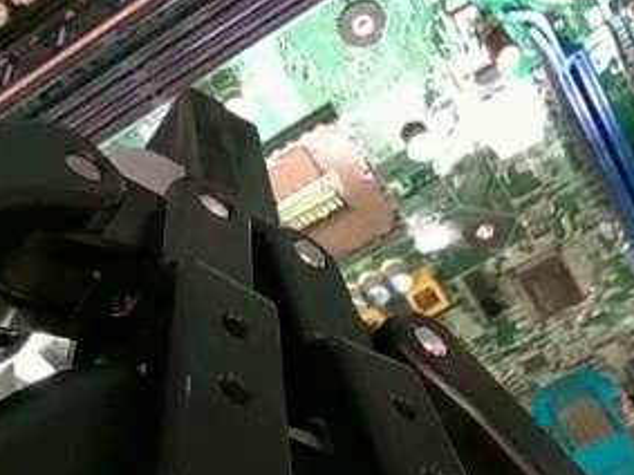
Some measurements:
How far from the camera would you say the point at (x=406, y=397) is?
The camera is 9.8 centimetres from the point at (x=406, y=397).
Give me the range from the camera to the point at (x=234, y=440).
7.6 centimetres, roughly.
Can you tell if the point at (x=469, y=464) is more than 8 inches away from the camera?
no
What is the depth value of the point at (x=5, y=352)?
Depth: 10.3 centimetres.
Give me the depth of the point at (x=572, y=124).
The depth is 25.0 centimetres.
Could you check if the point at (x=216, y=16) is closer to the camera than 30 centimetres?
yes
